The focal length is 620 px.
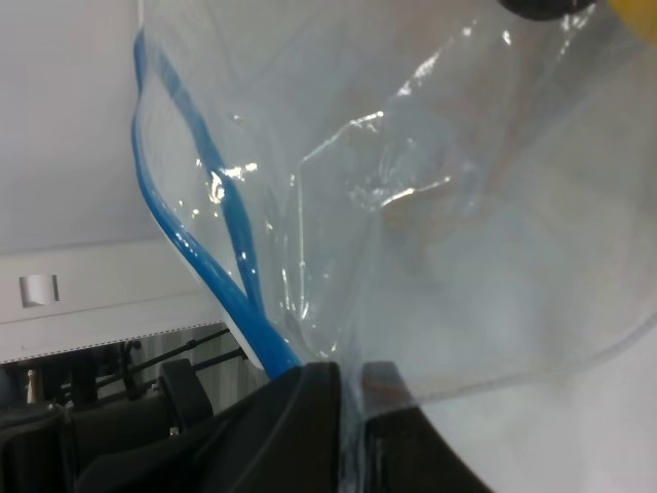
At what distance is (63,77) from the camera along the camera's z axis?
0.761 meters

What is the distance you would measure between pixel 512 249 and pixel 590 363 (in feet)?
0.177

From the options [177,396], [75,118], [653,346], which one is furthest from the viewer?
[75,118]

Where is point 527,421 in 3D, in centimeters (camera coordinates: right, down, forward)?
(8.8, 7.5, 27.2)

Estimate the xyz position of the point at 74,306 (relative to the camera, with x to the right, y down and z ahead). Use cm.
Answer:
(-49.0, 10.9, 121.2)

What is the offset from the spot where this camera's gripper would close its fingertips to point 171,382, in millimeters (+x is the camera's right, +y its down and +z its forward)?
(-153, 97, 479)

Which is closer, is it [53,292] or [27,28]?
[27,28]

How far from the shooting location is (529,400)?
0.881 ft

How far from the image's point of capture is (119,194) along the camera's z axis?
91.8 centimetres

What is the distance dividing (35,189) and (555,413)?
0.809 m

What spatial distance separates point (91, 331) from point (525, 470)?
1094 mm

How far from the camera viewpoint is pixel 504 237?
26.3 cm

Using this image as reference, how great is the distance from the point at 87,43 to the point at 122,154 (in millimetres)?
169

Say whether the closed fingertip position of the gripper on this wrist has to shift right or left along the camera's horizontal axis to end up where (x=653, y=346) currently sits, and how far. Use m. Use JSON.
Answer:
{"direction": "right", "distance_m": 0.107}

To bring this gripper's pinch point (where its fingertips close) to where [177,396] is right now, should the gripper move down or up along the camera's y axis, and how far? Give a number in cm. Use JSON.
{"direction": "down", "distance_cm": 10.6}

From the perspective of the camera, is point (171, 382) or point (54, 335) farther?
point (54, 335)

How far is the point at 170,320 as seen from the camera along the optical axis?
4.116 feet

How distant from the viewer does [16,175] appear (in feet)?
2.775

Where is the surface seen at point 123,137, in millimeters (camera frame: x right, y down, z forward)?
(-278, -155, 853)

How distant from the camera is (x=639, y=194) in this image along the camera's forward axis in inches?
8.48

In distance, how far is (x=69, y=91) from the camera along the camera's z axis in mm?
778

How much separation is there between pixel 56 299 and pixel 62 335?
71mm

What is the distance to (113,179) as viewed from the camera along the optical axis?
0.896 meters

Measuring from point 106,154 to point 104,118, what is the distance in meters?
0.058

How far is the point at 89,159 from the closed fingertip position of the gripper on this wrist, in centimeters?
82.7

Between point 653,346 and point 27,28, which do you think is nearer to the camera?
point 653,346

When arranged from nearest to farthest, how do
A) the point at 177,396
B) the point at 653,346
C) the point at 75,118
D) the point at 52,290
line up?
the point at 653,346
the point at 177,396
the point at 75,118
the point at 52,290
